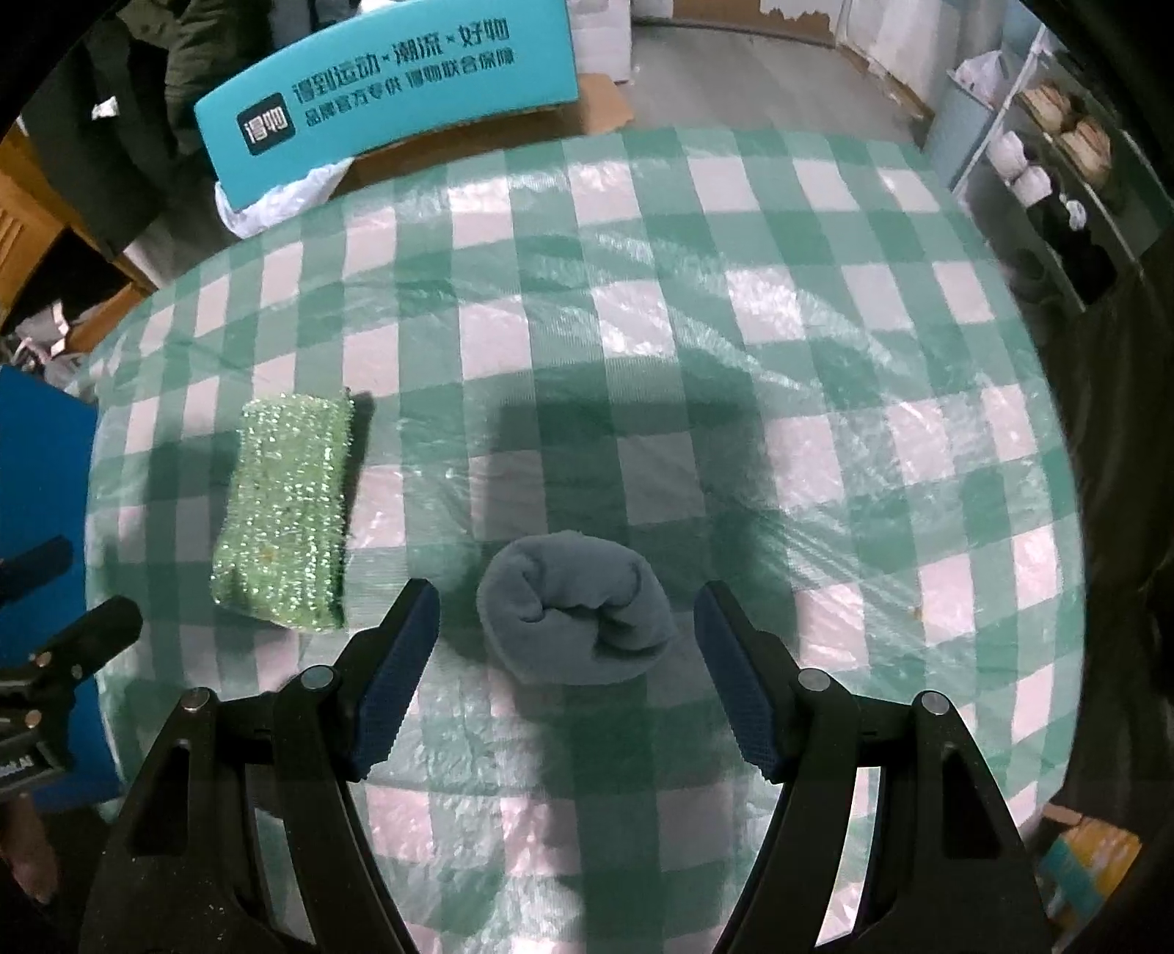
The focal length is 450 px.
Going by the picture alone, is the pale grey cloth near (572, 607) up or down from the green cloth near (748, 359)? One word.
Down
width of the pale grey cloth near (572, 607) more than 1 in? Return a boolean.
True
